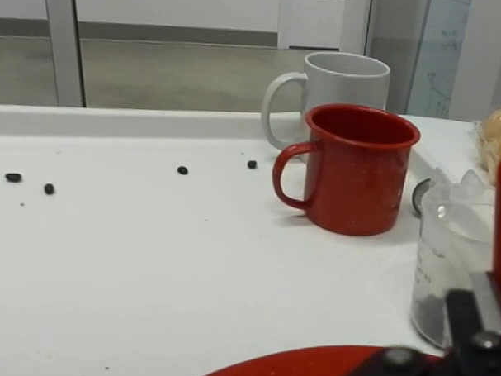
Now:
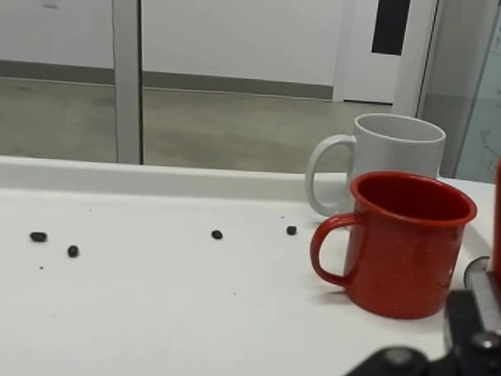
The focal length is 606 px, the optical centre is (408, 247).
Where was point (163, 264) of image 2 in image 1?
[135, 198]
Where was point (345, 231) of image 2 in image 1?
[302, 160]
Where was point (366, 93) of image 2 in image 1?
[312, 39]
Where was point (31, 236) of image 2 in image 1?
[6, 177]
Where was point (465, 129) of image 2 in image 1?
[412, 71]
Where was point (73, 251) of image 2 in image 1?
[49, 189]
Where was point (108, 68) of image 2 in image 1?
[41, 19]
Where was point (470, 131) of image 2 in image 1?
[417, 73]
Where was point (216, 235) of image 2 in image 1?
[182, 170]
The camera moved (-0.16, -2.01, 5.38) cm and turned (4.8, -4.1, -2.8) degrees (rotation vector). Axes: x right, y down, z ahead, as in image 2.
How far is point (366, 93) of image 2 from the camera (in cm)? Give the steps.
In image 1: (312, 39)
Lens distortion: small
With the camera's turn undone = (312, 39) rotated by (-4.8, 4.1, 2.8) degrees = (367, 92)
Shift in x = 367 - 366 = 1 px, too small to triangulate
Depth by eye ≈ 340.1 cm
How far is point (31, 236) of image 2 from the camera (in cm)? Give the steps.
In image 1: (6, 177)
Lens distortion: small
With the camera's turn undone = (6, 177) rotated by (-4.8, 4.1, 2.8) degrees = (71, 212)
Shift in x = 71 - 31 = 40 px
Pixels from centre = 71 - 408 = -337 px
Depth = (focal length × move right - pixels from centre × move ahead) / shift = (606 × (-0.16) - (-337) × 5.38) / 40 = (-96.96 - (-1813.06)) / 40 = 1716.1 / 40 = 42.9 cm
